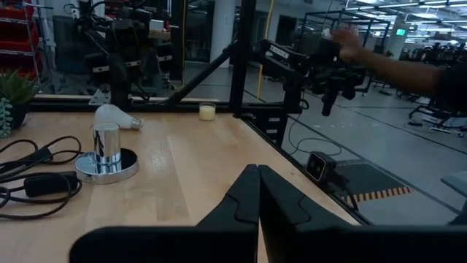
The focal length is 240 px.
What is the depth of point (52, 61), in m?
2.838
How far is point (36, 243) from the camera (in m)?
0.265
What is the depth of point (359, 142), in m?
3.020
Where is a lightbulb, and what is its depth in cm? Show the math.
Position in the image: (109, 114)
Endpoints: (96, 112), (141, 121)
Size in the image = √((141 - 96)² + (121 - 112)²) = 46 px
Real size ≈ 10.3 cm
Depth = focal length × real size / size in the image = 240 × 10.3 / 46 = 53.7 cm
